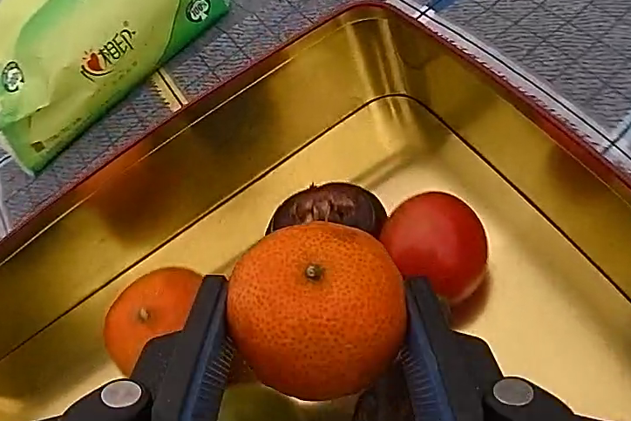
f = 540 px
In a horizontally flipped copy of this photo, which side would the orange mandarin located at [315, 306] be on compared with the red tomato located at [437, 245], right or left?
1) right 2) left
1
Split the photo with one vertical cut so the orange mandarin located at [315, 306] and the red tomato located at [437, 245] land in different parts: is the orange mandarin located at [315, 306] in the right or left part?
1) left 2) right
1
